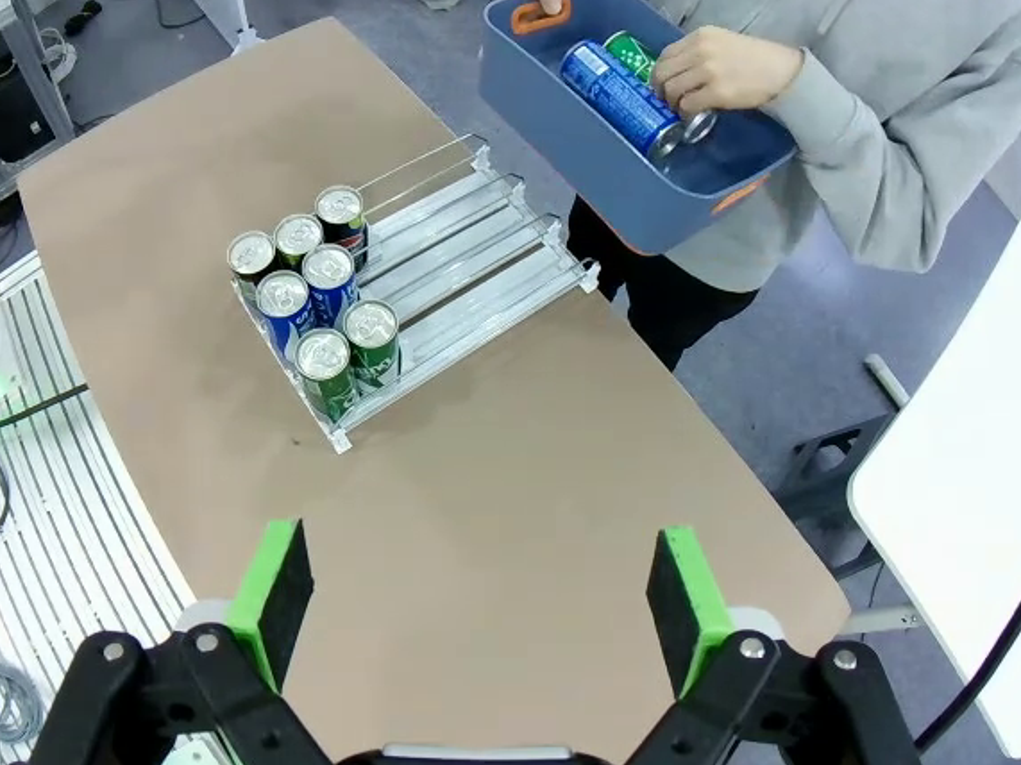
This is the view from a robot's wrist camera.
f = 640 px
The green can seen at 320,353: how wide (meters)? 0.045
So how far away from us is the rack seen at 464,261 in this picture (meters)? 0.790
